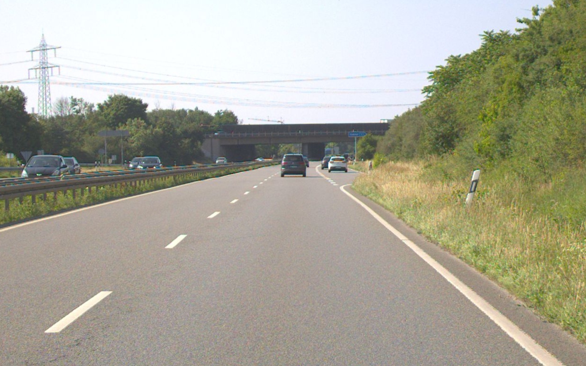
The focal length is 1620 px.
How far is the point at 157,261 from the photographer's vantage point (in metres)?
21.9

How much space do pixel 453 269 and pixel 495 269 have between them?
0.85 m

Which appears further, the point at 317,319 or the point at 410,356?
the point at 317,319

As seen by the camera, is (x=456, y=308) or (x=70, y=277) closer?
(x=456, y=308)

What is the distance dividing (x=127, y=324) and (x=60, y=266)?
704 centimetres

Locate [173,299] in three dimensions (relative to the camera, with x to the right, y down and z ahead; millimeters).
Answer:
(-1199, 1168, 16358)

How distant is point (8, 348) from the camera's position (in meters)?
12.3

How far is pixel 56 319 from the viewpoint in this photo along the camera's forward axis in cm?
1452

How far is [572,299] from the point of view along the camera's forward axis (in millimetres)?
14633

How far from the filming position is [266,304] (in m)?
15.8

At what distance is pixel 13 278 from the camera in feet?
62.4

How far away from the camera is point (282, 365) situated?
1143cm

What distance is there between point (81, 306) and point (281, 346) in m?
3.69

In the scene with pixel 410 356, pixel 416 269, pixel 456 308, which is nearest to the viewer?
pixel 410 356

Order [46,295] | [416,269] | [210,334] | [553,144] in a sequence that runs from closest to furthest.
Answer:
[210,334], [46,295], [416,269], [553,144]

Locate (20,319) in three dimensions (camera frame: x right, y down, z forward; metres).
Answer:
(-2.41, 1.20, 14.45)

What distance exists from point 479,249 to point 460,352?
10.8 m

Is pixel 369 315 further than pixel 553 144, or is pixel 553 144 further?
pixel 553 144

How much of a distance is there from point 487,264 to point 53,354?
392 inches

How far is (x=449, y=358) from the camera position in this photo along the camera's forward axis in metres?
11.8

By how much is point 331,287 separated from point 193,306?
8.59 ft

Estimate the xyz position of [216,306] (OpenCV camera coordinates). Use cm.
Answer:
(-73, 118, 1565)

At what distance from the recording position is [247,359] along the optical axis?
11806 millimetres
